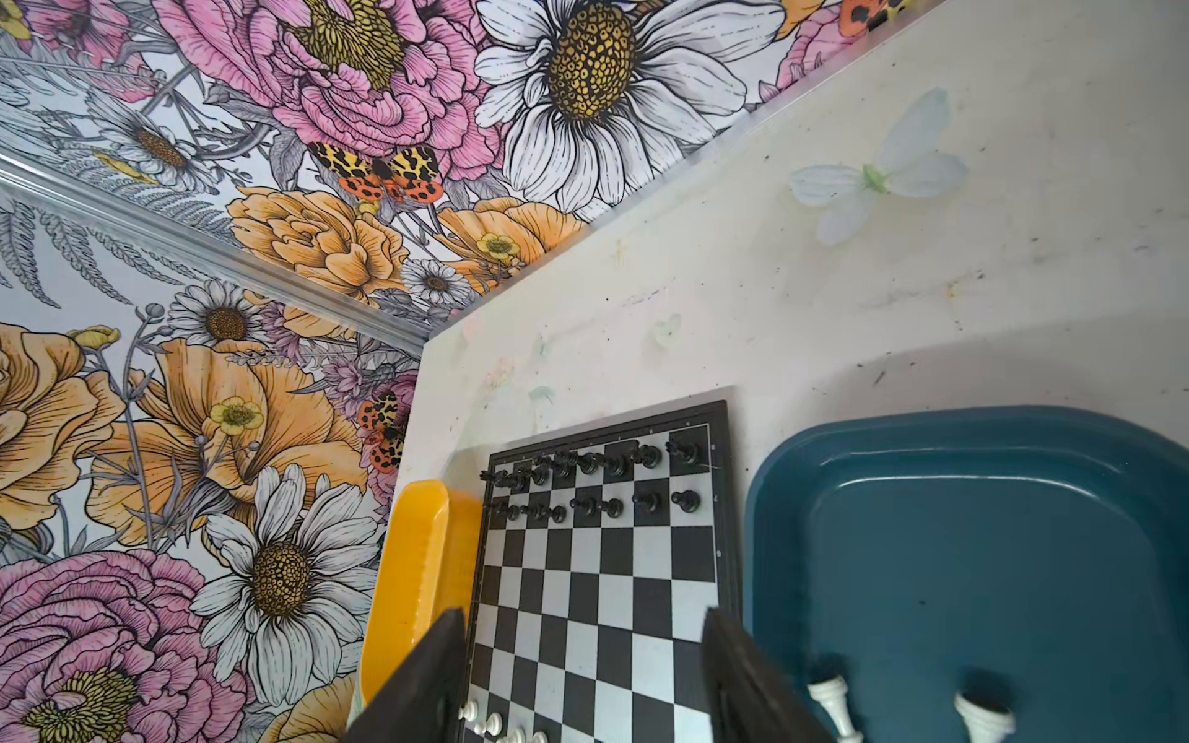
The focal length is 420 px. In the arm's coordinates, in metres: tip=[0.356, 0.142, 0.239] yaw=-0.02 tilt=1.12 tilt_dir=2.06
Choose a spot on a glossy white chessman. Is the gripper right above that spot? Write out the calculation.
Glossy white chessman: pixel (827, 692)
Where the gripper would land: (855, 611)
Error right in the image ≈ -0.018 m
Error up in the image ≈ -0.037 m
Image right, in the arm's axes = (cos(yaw), sin(yaw)) = (cos(-0.02), sin(-0.02)) = (1.000, -0.020)
Image up, in the arm's axes = (-sin(yaw), cos(yaw)) = (0.020, 1.000)
Move = error right · image right + error up · image up = -0.018 · (1.000, -0.020) + (-0.037) · (0.020, 1.000) = (-0.019, -0.037) m
Target = tip + move = (0.356, 0.142) + (-0.019, -0.037) = (0.337, 0.105) m
Length of the move = √((-0.019)² + (-0.037)²) = 0.042 m
Lined up (within 0.02 m)? 0.042 ≥ 0.02, so no
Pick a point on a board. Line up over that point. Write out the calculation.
Board: pixel (596, 592)
Where the gripper would land: (855, 611)
Error right in the image ≈ -0.187 m
Error up in the image ≈ 0.013 m
Image right, in the arm's axes = (cos(yaw), sin(yaw)) = (cos(-0.02), sin(-0.02)) = (1.000, -0.020)
Image up, in the arm's axes = (-sin(yaw), cos(yaw)) = (0.020, 1.000)
Move = error right · image right + error up · image up = -0.187 · (1.000, -0.020) + 0.013 · (0.020, 1.000) = (-0.187, 0.017) m
Target = tip + move = (0.356, 0.142) + (-0.187, 0.017) = (0.169, 0.159) m
Length of the move = √((-0.187)² + 0.017²) = 0.188 m
Lined up before moving (within 0.02 m)? 0.188 ≥ 0.02, so no
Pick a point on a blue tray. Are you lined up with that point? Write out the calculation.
Blue tray: pixel (968, 548)
Where the gripper would land: (855, 611)
Error right in the image ≈ 0.059 m
Error up in the image ≈ 0.029 m
Image right, in the arm's axes = (cos(yaw), sin(yaw)) = (cos(-0.02), sin(-0.02)) = (1.000, -0.020)
Image up, in the arm's axes = (-sin(yaw), cos(yaw)) = (0.020, 1.000)
Move = error right · image right + error up · image up = 0.059 · (1.000, -0.020) + 0.029 · (0.020, 1.000) = (0.060, 0.028) m
Target = tip + move = (0.356, 0.142) + (0.060, 0.028) = (0.416, 0.170) m
Length of the move = √(0.060² + 0.028²) = 0.066 m
Lined up (within 0.02 m)? 0.066 ≥ 0.02, so no
